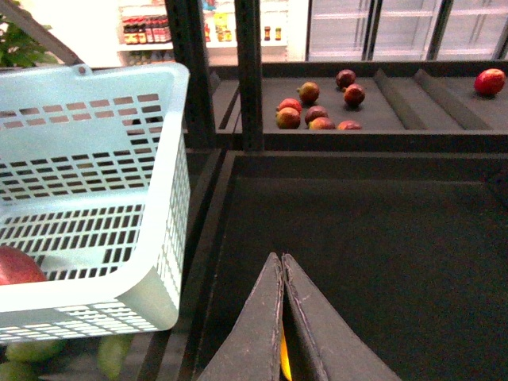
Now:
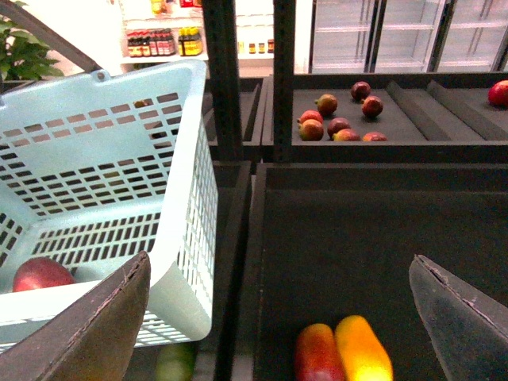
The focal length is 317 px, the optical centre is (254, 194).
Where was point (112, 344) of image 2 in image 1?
on the gripper
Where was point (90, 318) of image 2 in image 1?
on the gripper
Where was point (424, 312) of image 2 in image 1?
on the gripper
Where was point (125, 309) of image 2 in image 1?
on the gripper
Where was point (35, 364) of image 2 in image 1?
on the gripper
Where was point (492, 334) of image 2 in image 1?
on the gripper
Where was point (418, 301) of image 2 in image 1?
on the gripper
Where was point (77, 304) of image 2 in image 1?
on the gripper
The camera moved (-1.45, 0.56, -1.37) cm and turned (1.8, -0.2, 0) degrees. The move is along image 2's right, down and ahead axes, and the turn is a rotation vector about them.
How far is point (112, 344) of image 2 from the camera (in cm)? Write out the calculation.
Match in image 1: it moves with the camera, so can't triangulate
Depth by eye ≈ 7.8 cm
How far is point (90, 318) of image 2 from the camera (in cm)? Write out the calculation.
Match in image 1: it moves with the camera, so can't triangulate
Depth by eye ≈ 7.0 cm
